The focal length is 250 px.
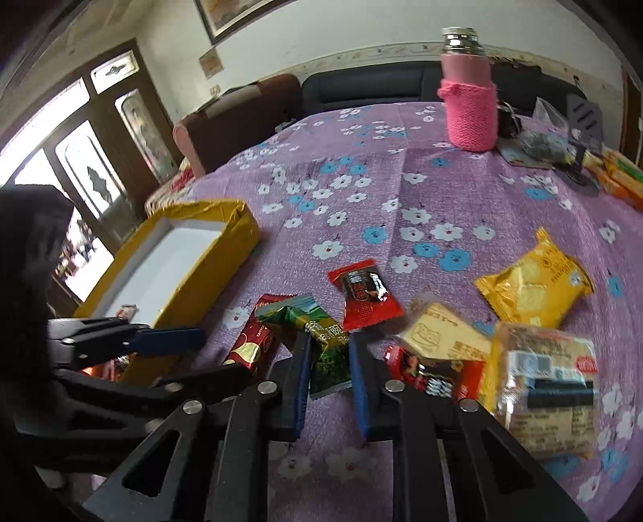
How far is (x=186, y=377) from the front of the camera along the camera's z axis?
0.302 feet

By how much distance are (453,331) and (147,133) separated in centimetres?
350.0

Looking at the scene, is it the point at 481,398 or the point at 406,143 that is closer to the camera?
the point at 481,398

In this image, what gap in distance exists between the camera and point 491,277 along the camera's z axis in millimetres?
134

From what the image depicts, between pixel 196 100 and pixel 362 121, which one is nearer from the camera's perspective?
pixel 362 121

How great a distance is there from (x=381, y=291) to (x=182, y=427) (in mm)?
128

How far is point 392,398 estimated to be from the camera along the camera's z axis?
0.232 ft

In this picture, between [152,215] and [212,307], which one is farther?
[152,215]

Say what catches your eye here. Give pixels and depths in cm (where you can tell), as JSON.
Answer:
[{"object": "clear bread pack", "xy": [546, 381]}, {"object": "pink knit-sleeved bottle", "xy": [470, 105], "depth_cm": 21.7}, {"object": "dark sofa", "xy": [361, 88], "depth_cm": 110.6}, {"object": "yellow packet", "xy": [534, 281], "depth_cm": 11.0}, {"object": "tan packet", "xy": [446, 333], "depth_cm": 12.6}]

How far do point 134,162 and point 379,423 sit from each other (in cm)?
338.4

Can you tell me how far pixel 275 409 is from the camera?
0.226 ft

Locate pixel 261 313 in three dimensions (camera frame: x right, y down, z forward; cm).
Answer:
(-3.4, 2.0, 12.3)

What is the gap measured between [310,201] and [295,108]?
155.9 centimetres

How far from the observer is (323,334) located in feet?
0.380

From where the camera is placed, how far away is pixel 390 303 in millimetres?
143

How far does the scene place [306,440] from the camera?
0.116 metres

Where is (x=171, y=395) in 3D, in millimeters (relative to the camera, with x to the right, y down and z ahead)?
(-63, 49, 76)

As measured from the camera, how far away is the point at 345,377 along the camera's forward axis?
112 mm
